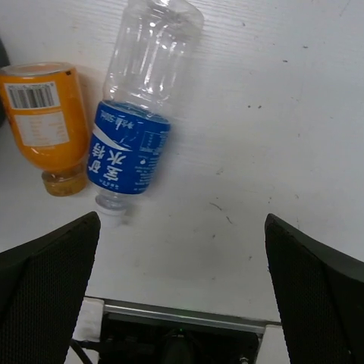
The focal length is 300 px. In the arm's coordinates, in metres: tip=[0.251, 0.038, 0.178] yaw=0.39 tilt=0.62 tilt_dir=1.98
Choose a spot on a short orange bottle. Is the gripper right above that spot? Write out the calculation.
Short orange bottle: pixel (38, 122)
Going straight down, the gripper lands at: (190, 159)
Gap right in the image ≈ -0.120 m
Gap up in the image ≈ 0.042 m
Image right, in the arm's axes = (cos(yaw), sin(yaw)) = (cos(0.39), sin(0.39)) = (0.925, 0.380)
Image up, in the arm's axes = (-sin(yaw), cos(yaw)) = (-0.380, 0.925)
Move = gap right × image right + gap up × image up = -0.120 × (0.925, 0.380) + 0.042 × (-0.380, 0.925) = (-0.127, -0.007) m
Target = tip + move = (0.251, 0.038) + (-0.127, -0.007) = (0.124, 0.031) m
Length of the move = √((-0.127)² + (-0.007)²) = 0.127 m
Lined up (within 0.02 m)? 0.127 ≥ 0.02, so no
